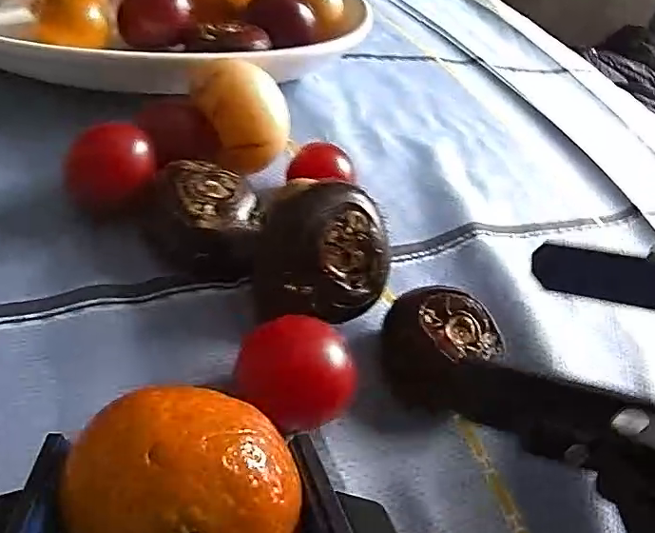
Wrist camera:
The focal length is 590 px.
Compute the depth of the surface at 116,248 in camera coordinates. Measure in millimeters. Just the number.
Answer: 189
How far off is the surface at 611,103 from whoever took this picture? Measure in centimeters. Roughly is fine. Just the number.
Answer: 44
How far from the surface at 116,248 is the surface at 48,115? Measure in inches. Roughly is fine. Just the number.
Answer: 4
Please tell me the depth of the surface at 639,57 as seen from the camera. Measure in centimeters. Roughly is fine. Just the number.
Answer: 119
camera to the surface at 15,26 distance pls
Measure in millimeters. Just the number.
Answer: 285
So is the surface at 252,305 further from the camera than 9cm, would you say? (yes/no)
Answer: yes
